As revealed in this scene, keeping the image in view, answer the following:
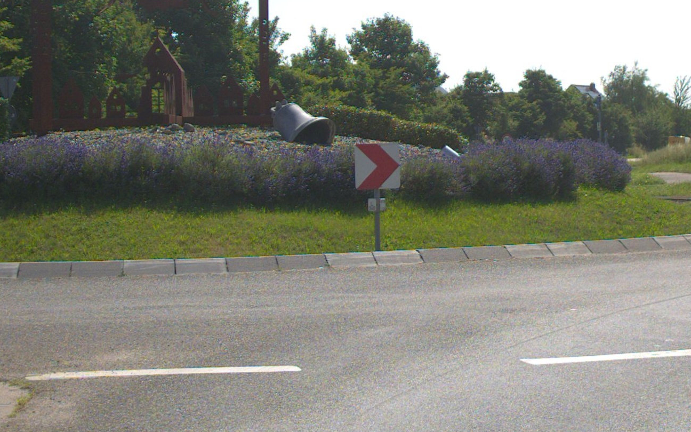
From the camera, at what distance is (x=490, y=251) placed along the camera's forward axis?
1897cm

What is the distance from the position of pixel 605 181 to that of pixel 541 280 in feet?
32.5

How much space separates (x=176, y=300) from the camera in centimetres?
1534

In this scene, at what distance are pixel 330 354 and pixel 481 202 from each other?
1152 centimetres

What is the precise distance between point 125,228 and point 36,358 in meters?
9.13

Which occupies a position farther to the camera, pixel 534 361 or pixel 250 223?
pixel 250 223

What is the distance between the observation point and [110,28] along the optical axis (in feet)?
199

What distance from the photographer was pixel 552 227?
881 inches

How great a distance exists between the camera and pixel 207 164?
875 inches

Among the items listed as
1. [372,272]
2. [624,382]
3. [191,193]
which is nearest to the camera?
[624,382]

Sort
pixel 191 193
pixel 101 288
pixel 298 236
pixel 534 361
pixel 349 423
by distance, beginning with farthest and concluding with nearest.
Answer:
pixel 191 193 > pixel 298 236 > pixel 101 288 > pixel 534 361 > pixel 349 423

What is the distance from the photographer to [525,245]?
1920 cm

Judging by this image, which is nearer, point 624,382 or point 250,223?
point 624,382

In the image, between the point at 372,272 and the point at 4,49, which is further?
the point at 4,49

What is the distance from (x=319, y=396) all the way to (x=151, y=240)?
10.6m

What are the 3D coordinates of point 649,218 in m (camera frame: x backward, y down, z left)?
(-24.39, 0.04, -4.08)

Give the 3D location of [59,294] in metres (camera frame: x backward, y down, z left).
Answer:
(-16.08, 0.68, 2.50)

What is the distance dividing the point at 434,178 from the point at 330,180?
157 centimetres

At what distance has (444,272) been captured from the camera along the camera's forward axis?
17348 mm

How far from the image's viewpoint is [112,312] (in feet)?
47.6

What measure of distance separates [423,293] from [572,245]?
414 cm

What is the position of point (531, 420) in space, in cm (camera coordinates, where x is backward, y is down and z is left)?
(-955, 106, -97)

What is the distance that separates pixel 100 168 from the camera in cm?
2234
